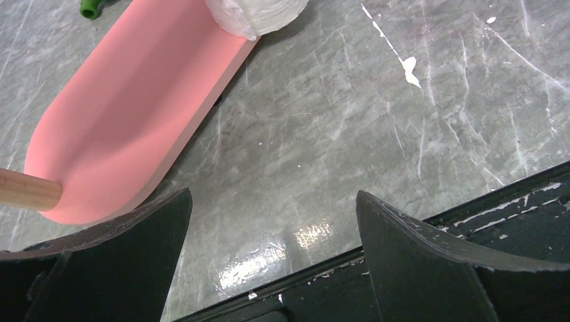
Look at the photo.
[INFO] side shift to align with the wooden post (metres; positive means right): -0.220
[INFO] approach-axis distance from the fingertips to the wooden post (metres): 0.056
